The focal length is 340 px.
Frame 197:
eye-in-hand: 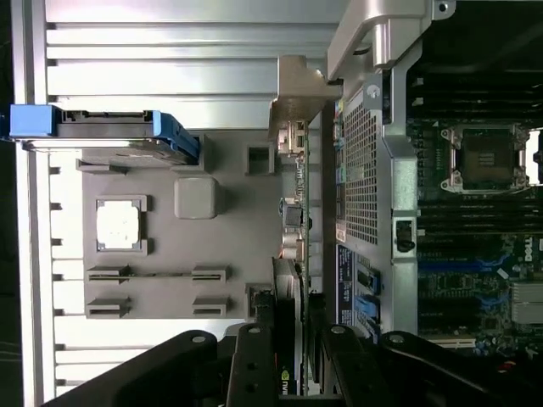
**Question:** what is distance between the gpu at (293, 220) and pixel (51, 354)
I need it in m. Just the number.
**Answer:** 0.376

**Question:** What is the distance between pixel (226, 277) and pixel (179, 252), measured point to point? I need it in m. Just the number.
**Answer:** 0.062

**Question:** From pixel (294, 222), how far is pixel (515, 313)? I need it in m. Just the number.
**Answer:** 0.349

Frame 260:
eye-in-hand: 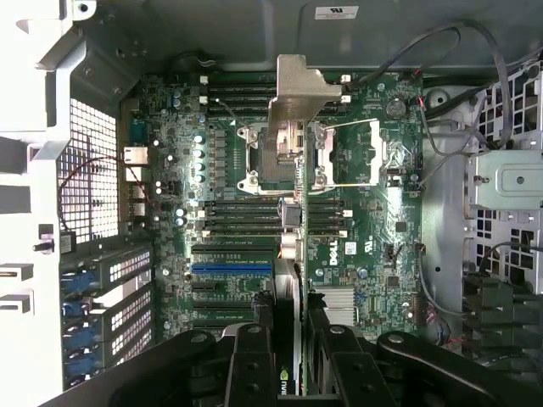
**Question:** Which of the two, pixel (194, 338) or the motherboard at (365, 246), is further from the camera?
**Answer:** motherboard at (365, 246)

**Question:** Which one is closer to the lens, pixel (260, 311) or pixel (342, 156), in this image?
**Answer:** pixel (260, 311)

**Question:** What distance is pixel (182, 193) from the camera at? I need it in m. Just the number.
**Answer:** 0.355

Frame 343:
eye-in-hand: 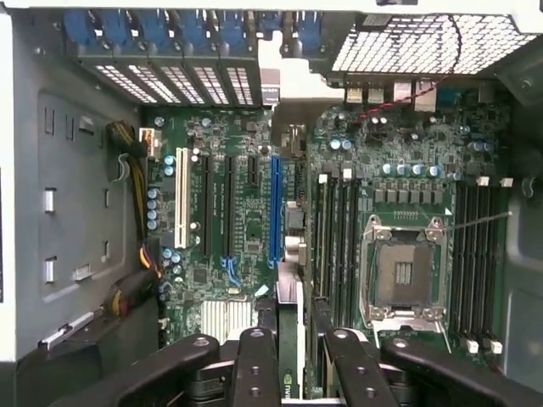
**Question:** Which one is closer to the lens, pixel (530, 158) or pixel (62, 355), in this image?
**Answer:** pixel (62, 355)

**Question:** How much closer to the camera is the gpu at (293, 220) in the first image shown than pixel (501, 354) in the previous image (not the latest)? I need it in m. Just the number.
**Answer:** 0.131

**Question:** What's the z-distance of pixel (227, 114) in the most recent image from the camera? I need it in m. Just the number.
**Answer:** 0.294

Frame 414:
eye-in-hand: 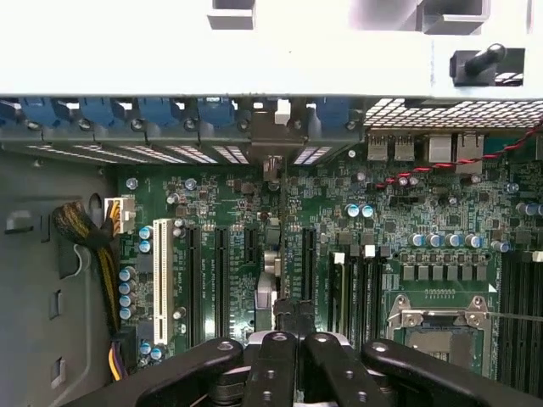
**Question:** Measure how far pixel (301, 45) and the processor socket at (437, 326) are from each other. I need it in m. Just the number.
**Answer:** 0.227

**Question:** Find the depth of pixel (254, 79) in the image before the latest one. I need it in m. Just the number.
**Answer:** 0.220

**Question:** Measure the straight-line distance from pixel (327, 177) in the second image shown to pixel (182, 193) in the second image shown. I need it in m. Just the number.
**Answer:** 0.153

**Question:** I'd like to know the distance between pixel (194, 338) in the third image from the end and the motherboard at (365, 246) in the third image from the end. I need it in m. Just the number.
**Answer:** 0.278

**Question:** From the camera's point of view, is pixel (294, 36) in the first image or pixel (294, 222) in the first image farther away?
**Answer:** pixel (294, 36) in the first image

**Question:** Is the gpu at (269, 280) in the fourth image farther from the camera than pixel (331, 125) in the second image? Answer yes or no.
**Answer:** No

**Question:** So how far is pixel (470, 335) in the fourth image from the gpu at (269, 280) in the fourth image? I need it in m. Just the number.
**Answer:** 0.166

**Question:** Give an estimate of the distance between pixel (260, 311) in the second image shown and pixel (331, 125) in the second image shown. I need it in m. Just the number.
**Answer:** 0.259

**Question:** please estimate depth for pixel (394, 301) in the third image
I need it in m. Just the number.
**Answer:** 0.296

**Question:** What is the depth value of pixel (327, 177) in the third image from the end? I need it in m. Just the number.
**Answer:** 0.340

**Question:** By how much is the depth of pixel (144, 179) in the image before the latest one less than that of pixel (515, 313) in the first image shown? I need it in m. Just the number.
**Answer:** 0.072

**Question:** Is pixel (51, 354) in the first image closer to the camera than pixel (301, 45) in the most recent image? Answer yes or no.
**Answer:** No

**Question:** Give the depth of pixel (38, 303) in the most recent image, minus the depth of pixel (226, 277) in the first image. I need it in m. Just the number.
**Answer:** -0.180

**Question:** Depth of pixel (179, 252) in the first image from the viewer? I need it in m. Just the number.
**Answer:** 0.367

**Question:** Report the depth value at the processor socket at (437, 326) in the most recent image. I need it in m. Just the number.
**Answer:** 0.237

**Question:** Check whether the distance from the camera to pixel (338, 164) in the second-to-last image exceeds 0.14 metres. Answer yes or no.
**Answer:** Yes

